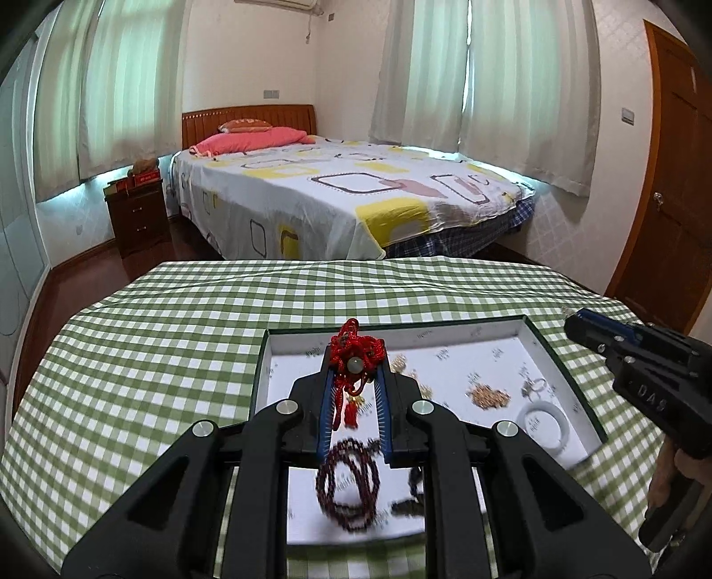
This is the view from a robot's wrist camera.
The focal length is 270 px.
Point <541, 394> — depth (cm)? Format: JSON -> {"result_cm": 25.1}
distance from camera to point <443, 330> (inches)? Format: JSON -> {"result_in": 12.3}
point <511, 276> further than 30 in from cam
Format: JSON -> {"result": false}
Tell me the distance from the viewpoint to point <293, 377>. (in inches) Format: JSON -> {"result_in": 10.7}
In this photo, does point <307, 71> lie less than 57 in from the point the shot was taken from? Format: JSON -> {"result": false}
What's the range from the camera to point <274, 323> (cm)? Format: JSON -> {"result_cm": 34.1}
